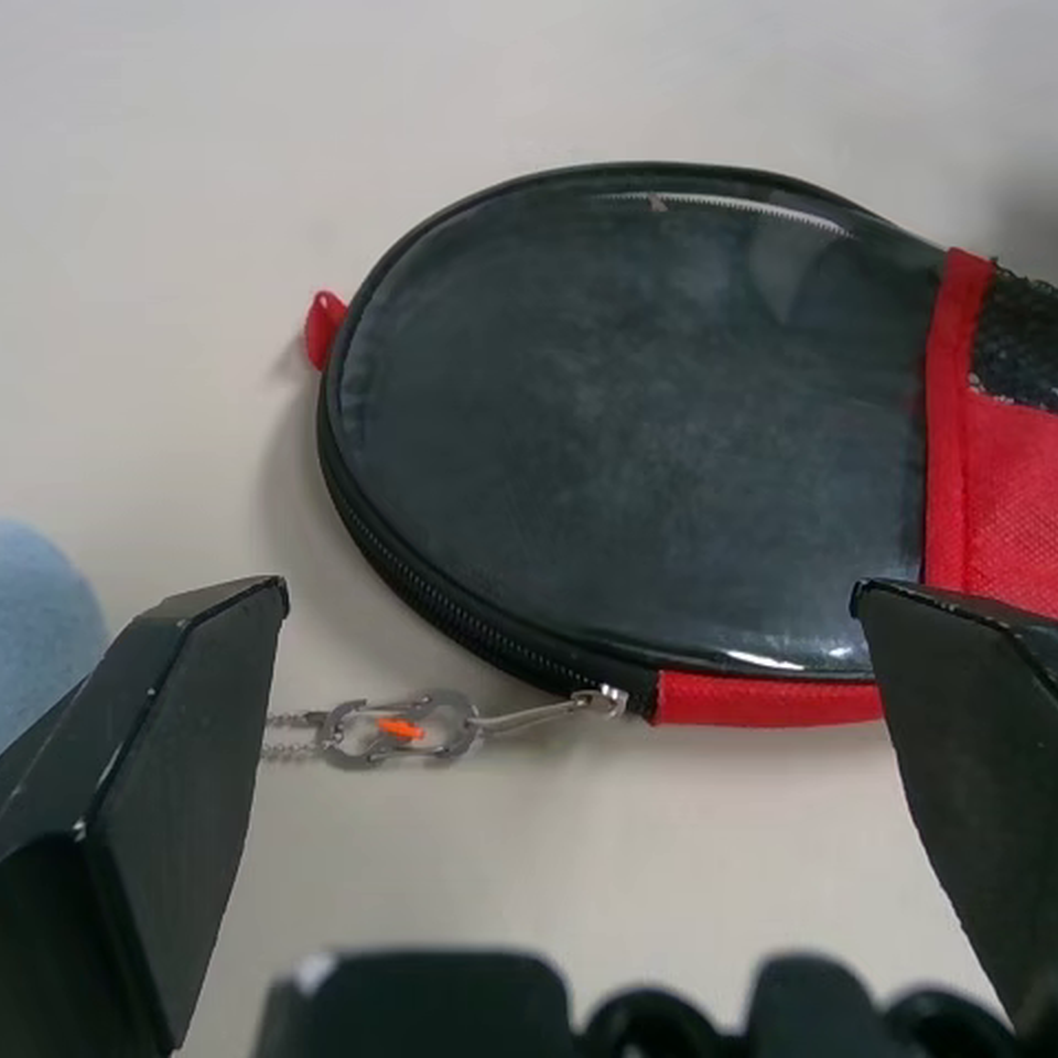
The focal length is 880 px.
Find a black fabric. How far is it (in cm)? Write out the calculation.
Pixel: (631, 408)
Endpoints: (330, 395), (922, 437)
Size in pixels = sqrt((922 - 330)^2 + (437 - 395)^2) = 593 px
Real size: about 14.5 cm
Depth = focal length * real size / size in pixels = 880 * 14.5 / 593 = 21.5 cm
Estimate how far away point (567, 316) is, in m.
0.23
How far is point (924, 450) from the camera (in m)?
0.21
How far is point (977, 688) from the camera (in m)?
0.08
